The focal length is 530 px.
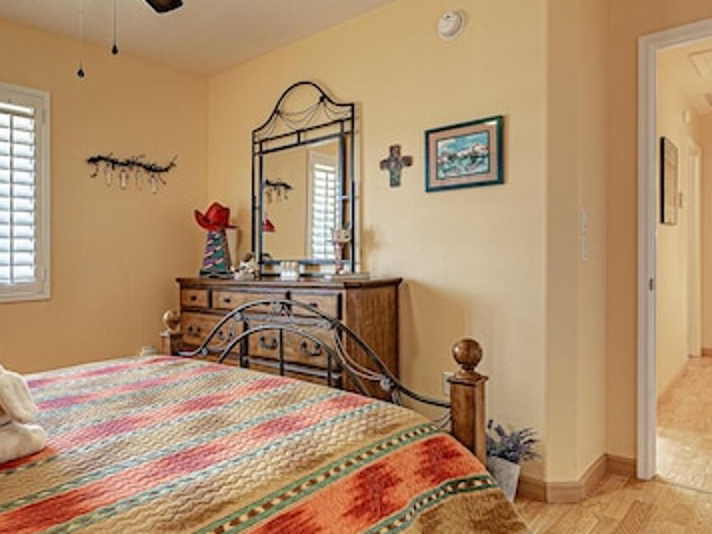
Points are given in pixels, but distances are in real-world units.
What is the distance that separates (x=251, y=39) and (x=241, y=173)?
954 mm

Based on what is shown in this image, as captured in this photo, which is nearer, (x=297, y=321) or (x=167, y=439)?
(x=167, y=439)

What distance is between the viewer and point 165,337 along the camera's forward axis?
234 cm

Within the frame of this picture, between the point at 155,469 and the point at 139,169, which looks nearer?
the point at 155,469

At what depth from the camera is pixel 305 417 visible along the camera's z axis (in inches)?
54.7

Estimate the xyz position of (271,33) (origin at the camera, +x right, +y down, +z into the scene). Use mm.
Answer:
(-571, -1528, 3362)

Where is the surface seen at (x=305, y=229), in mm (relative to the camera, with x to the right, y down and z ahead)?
(-362, -258, 3508)

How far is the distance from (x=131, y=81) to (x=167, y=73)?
335mm

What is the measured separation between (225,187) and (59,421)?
2918 mm

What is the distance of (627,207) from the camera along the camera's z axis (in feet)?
9.45

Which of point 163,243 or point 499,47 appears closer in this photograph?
point 499,47

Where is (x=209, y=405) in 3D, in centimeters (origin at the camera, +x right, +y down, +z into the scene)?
(-42, 39, 147)

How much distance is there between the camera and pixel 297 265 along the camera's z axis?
3533mm

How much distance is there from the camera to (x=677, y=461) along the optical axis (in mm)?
3113

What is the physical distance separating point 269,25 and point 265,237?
1.41 m

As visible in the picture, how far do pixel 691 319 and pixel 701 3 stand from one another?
405 cm

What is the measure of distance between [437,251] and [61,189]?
237 centimetres

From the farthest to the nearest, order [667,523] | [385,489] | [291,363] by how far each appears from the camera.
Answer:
[291,363], [667,523], [385,489]

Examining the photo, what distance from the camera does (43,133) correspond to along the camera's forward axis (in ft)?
10.0

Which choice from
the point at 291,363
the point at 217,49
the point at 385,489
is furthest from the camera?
the point at 217,49

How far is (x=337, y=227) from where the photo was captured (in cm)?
334

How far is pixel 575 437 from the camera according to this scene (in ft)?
8.61

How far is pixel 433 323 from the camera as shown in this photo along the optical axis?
2.96 meters
